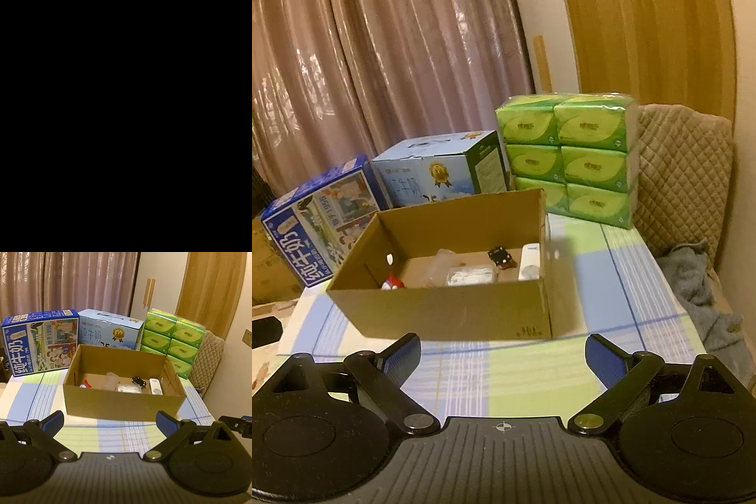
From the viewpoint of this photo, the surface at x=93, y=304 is 50.8 inches away.
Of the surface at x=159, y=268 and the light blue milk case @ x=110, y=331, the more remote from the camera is the surface at x=159, y=268.
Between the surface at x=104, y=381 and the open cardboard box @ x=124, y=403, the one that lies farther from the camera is the surface at x=104, y=381.
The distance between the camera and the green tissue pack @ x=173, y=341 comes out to 23.6 inches.
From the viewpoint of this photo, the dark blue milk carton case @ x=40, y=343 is 17.3 inches away.
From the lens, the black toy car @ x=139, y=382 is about 22.2 inches away.
